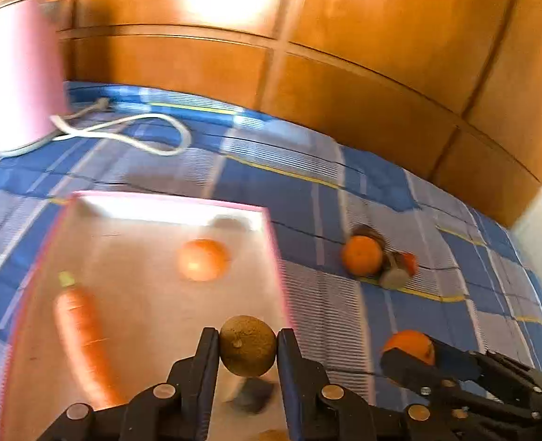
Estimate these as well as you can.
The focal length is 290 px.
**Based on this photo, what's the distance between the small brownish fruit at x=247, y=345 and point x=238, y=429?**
3.6 inches

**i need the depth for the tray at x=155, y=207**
9.9 inches

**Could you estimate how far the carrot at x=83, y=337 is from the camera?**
5.3 inches

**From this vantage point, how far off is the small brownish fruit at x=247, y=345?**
4.1 inches

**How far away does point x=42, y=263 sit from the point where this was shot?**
6.4 inches

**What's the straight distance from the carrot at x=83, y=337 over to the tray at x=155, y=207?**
5.6 inches

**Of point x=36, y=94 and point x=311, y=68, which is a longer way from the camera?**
point x=311, y=68

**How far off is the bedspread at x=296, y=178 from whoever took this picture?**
15.4 inches

